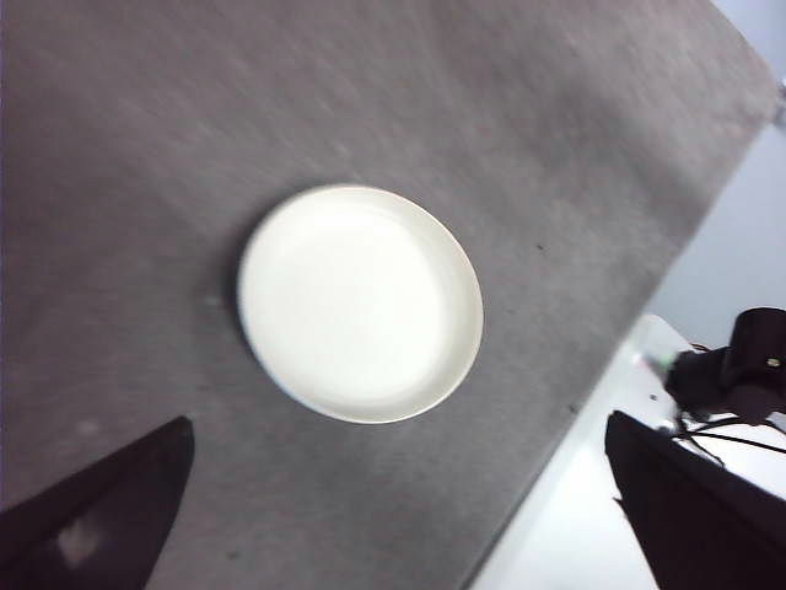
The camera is 45 centimeters above the table.
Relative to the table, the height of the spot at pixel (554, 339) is 0 centimeters.
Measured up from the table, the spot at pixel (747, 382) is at 11 centimeters.
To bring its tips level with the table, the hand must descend 34 centimeters.
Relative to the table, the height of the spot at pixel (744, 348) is 12 centimeters.
